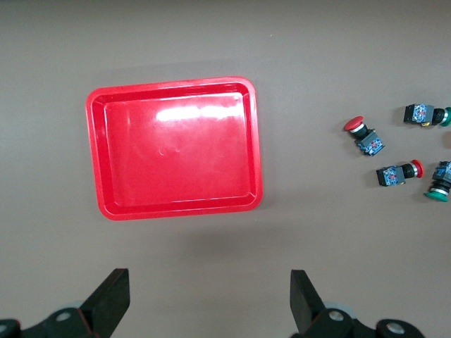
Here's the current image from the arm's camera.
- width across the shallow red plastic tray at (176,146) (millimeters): 329
